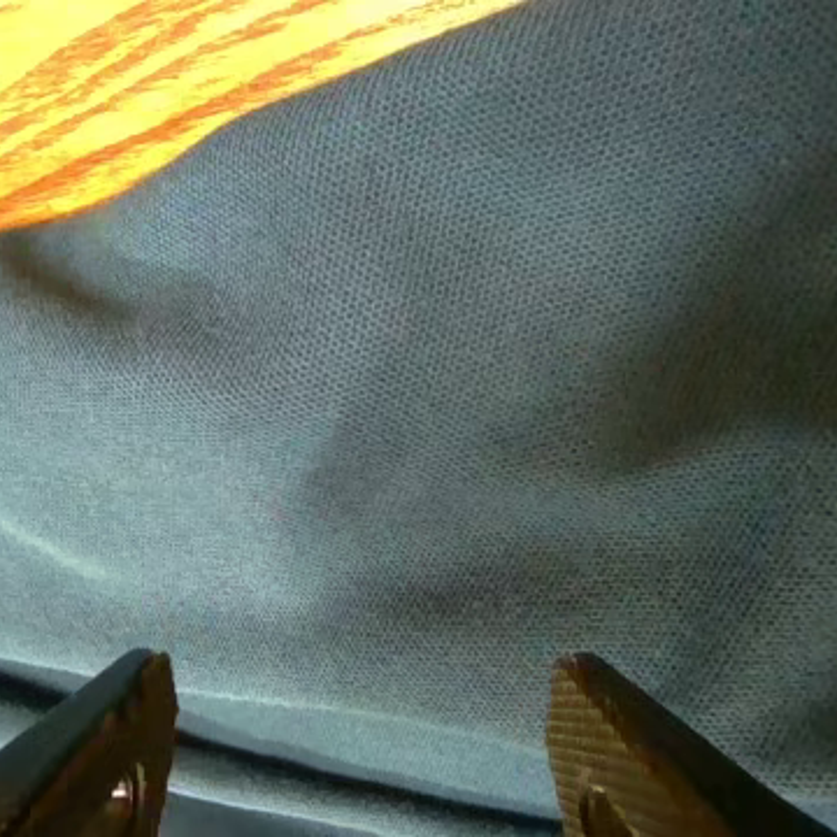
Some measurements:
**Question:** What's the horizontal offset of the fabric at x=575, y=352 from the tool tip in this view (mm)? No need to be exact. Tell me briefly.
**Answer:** I'd say 35mm to the right.

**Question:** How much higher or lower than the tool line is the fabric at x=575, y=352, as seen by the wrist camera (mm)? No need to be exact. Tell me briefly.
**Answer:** 30mm up relative to the gripper axis.

